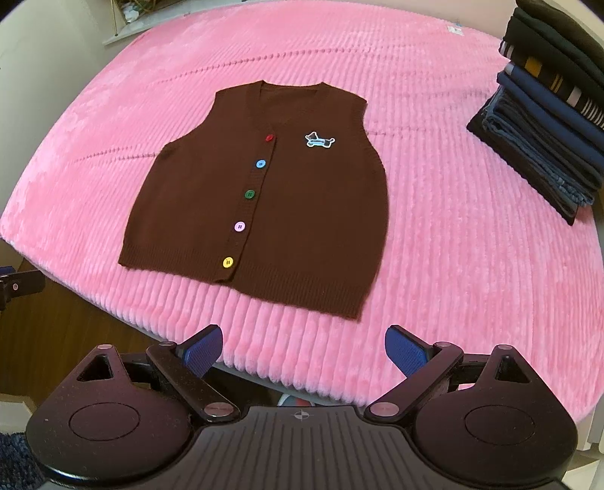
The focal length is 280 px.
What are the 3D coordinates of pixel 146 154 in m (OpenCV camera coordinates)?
(-0.373, -0.255, 0.557)

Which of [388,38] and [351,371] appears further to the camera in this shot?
[388,38]

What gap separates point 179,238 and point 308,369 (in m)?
0.30

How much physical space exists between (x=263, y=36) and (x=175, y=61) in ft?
1.04

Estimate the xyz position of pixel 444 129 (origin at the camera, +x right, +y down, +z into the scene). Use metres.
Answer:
(0.301, -0.283, 0.502)

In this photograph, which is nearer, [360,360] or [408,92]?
[360,360]

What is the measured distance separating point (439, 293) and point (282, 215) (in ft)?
0.90

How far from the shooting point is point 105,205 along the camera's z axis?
1.698 ft

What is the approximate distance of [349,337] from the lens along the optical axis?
1.240ft

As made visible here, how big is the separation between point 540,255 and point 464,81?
0.52 meters

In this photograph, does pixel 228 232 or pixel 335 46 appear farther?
pixel 335 46

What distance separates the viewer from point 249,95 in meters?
0.56

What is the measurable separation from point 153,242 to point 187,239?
0.231 ft

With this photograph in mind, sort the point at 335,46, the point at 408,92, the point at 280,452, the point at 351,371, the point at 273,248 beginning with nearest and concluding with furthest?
the point at 280,452 < the point at 351,371 < the point at 273,248 < the point at 408,92 < the point at 335,46

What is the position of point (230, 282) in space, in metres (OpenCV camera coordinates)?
(-0.111, 0.031, 0.416)

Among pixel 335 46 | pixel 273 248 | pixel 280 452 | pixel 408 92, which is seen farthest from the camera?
pixel 335 46

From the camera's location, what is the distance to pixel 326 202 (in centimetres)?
44.8

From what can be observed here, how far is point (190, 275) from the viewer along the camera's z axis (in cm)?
42.2

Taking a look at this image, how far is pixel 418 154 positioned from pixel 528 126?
0.25m

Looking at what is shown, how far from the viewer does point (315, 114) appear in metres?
0.52

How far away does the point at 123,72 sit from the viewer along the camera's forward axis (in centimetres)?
77.3

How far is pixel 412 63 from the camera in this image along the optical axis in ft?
1.96

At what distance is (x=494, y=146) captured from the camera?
466 millimetres
